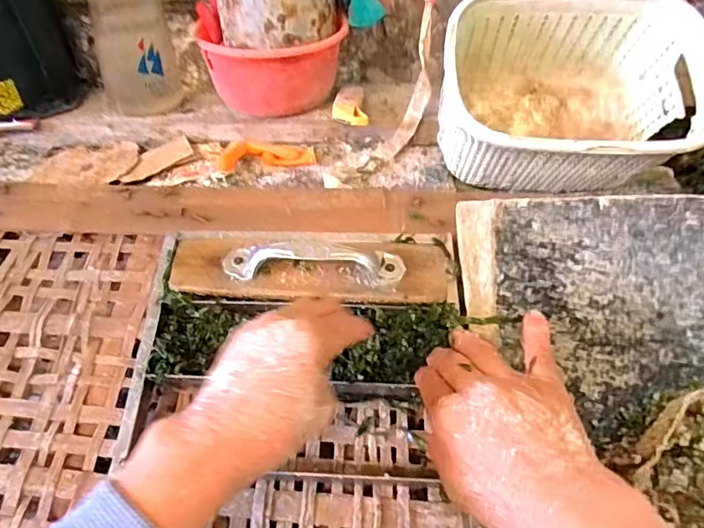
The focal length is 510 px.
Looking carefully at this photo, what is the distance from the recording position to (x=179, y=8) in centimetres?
67.8

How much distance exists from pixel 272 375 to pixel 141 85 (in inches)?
19.28

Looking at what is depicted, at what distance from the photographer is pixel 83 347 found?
0.406m

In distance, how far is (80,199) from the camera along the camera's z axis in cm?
49.7

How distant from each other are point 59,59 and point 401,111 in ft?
1.474

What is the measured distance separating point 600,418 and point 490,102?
39.9 centimetres

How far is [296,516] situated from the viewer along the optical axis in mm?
346

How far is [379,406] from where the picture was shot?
0.392m

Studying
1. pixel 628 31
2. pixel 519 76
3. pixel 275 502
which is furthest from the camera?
pixel 519 76

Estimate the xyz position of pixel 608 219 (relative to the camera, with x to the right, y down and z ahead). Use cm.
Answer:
(20.5, -3.6, 43.2)

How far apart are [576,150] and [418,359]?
0.241 m

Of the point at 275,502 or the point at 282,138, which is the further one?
the point at 282,138

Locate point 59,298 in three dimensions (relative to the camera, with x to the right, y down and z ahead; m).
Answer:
(-0.261, 0.031, 0.439)

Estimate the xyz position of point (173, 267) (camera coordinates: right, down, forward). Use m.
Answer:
(-0.147, 0.003, 0.413)

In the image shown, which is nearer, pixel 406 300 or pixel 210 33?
pixel 406 300

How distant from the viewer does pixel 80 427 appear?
0.371m

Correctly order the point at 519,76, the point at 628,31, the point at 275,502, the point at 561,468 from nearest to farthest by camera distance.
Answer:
1. the point at 561,468
2. the point at 275,502
3. the point at 628,31
4. the point at 519,76

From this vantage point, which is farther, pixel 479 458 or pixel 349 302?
pixel 349 302

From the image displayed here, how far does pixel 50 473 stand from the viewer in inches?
13.72

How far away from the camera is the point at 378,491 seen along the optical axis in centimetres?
35.7

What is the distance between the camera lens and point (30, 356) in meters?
0.401

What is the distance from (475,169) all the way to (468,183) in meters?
0.033

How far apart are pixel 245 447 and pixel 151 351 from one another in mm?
169
